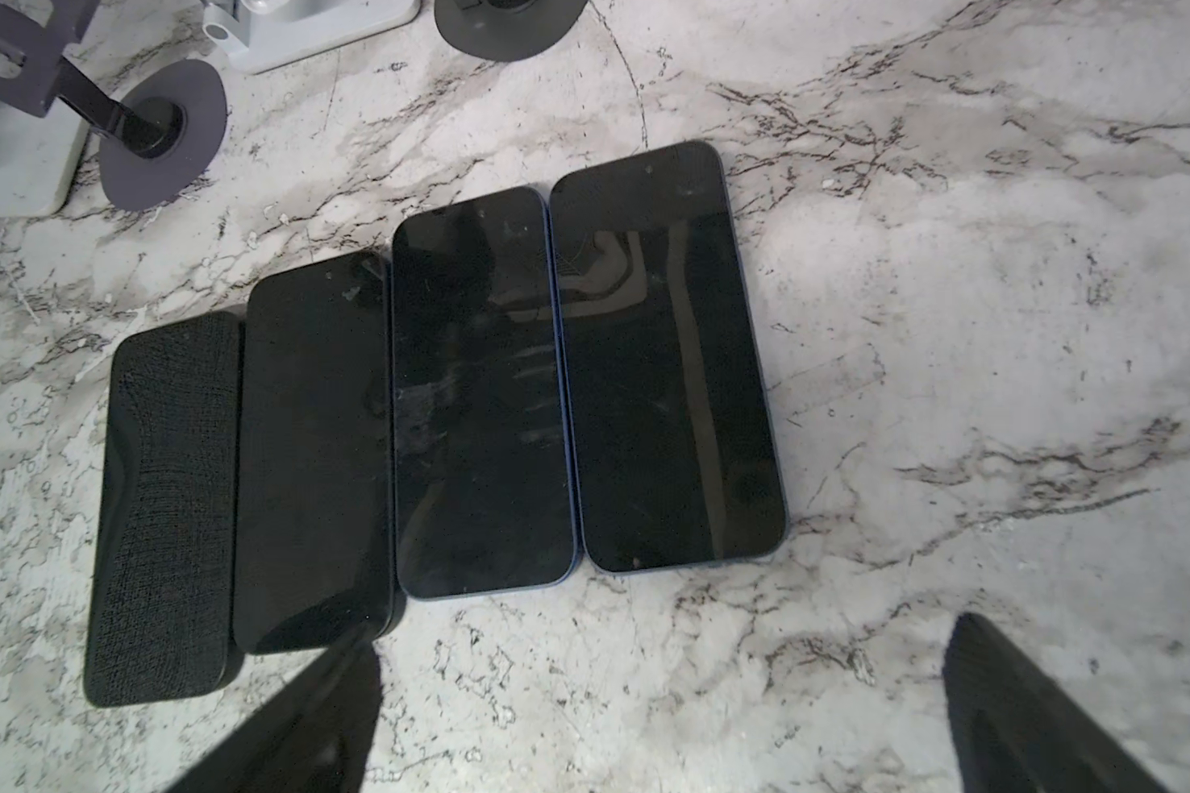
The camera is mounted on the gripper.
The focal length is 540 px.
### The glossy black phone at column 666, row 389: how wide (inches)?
2.7 in.

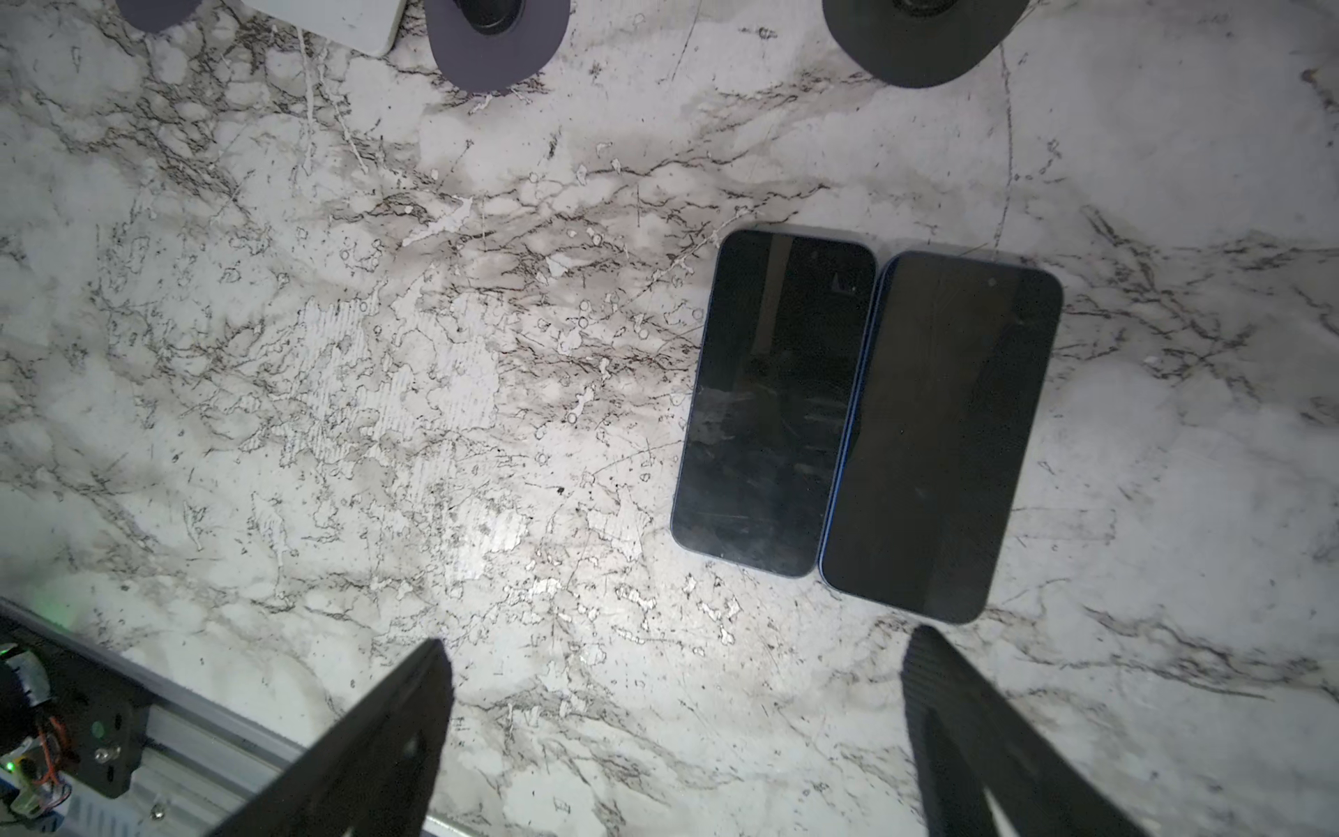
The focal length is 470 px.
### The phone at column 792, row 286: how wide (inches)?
2.8 in.

